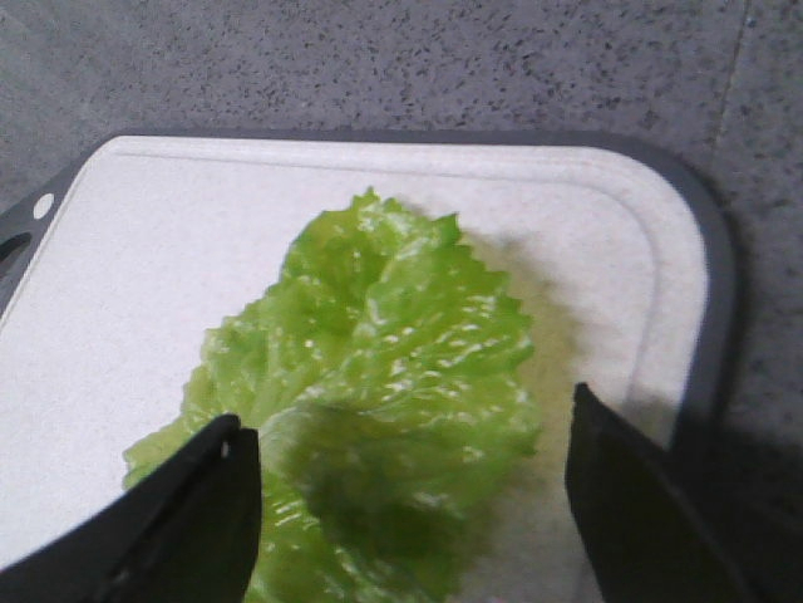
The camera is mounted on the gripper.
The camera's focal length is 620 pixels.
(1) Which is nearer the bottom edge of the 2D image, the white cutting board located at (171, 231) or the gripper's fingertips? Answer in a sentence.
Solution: The gripper's fingertips are closer to the bottom edge than the white cutting board located at (171, 231).
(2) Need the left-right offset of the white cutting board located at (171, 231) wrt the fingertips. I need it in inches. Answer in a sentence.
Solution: For the fingers to line up with the white cutting board located at (171, 231), the hand should shift 3.7 inches left.
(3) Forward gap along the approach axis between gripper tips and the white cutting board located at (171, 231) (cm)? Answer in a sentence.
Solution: Along the tool axis, the white cutting board located at (171, 231) sits beyond the tool tip by 14.3 centimetres.
